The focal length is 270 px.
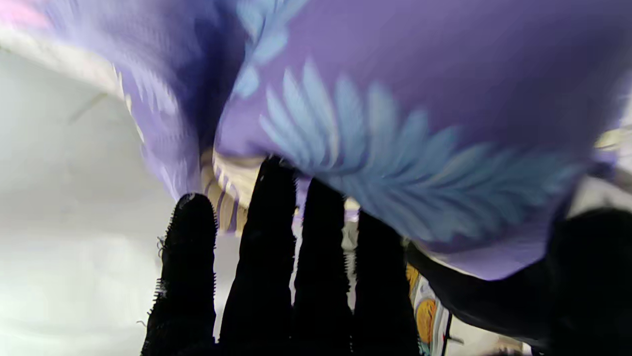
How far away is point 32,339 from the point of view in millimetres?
445

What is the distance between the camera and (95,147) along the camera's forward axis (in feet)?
1.633

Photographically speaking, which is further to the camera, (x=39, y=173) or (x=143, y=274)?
(x=143, y=274)

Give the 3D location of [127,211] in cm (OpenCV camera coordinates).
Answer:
(-36.9, 6.5, 52.0)

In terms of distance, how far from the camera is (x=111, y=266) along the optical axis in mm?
508

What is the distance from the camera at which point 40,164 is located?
44.3 centimetres

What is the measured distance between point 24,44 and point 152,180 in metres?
0.287

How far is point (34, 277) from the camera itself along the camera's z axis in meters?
0.433

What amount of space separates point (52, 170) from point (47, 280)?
0.187 m

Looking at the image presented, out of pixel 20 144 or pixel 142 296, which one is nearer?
pixel 20 144

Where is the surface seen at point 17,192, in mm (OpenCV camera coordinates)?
(-483, 24, 421)

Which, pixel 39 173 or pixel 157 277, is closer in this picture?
pixel 39 173

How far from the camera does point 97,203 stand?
1.607 feet

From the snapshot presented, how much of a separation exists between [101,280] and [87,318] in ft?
0.257

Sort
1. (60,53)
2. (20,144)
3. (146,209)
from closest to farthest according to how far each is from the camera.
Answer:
(60,53) < (20,144) < (146,209)

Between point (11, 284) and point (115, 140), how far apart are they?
0.935 feet

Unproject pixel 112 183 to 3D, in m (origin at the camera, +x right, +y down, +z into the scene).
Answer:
(-0.389, 0.010, 0.508)

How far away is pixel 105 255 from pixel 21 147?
0.740 feet

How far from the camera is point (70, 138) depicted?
0.473 meters

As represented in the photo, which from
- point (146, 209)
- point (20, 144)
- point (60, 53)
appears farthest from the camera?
point (146, 209)

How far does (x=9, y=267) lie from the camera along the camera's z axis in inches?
16.19

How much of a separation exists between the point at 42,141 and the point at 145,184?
17.2 centimetres

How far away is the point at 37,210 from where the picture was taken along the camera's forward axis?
434 mm
